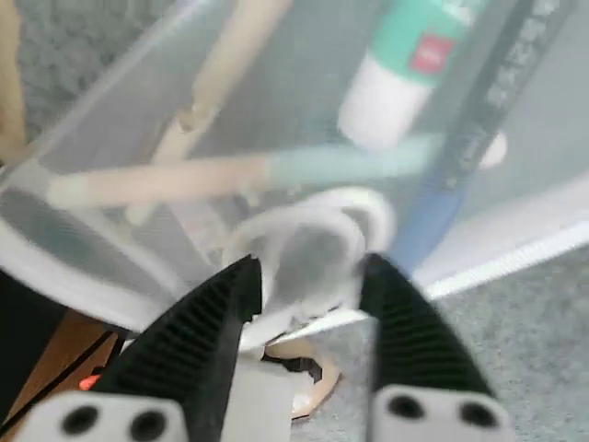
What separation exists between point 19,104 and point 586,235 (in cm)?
19.4

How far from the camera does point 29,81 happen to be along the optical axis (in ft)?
0.393

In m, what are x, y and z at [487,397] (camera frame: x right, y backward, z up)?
(0.037, -0.078, -0.033)

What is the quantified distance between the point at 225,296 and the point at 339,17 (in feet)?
0.262

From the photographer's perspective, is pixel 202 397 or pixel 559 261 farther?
pixel 559 261

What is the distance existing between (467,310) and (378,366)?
0.375 ft

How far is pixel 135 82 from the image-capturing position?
121 mm

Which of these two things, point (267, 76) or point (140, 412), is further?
point (267, 76)

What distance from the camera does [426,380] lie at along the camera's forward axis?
83mm

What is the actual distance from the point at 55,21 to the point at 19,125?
41 millimetres

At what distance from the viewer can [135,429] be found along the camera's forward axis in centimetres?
7.3

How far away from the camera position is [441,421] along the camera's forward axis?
2.84 inches

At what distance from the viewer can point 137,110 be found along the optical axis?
12.9 cm

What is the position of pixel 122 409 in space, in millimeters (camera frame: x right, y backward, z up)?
(-30, -75, -35)

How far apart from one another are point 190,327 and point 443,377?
0.194 feet

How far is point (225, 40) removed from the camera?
11.3 cm

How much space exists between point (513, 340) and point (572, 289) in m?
0.040

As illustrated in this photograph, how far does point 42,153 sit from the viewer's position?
140mm

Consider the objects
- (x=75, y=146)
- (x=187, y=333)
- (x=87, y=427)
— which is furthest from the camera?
(x=75, y=146)

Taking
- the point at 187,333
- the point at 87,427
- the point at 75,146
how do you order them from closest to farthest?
the point at 87,427, the point at 187,333, the point at 75,146

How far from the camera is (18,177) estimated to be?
14.6 cm

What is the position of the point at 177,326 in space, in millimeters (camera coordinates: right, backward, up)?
(-28, -103, -27)

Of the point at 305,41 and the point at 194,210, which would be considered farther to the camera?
the point at 194,210
